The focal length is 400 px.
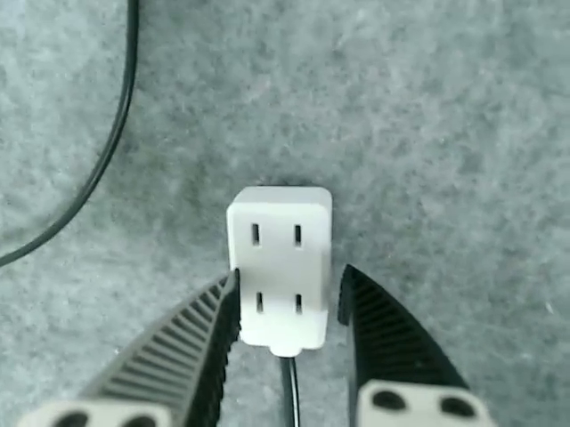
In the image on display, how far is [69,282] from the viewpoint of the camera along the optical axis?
16.7 centimetres

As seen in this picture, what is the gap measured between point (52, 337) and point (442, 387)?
0.167 m

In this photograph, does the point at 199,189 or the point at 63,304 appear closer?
the point at 199,189

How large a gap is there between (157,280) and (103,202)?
0.036 m

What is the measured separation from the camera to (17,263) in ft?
0.549

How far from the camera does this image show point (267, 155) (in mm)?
134

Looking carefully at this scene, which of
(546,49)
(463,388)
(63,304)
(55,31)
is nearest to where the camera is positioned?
(463,388)

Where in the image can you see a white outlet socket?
(280, 261)

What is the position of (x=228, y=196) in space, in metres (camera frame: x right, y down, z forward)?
(-0.019, -0.007, 0.141)

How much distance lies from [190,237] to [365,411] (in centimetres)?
9.6

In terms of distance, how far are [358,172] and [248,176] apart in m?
0.037

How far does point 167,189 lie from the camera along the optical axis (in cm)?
14.5

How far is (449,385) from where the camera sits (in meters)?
0.080

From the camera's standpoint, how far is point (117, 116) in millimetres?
136

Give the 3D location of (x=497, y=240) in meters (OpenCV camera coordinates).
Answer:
(0.068, 0.008, 0.129)

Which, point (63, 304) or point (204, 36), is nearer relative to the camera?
point (204, 36)

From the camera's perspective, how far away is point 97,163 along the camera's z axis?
144 millimetres

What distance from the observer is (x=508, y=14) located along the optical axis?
108mm
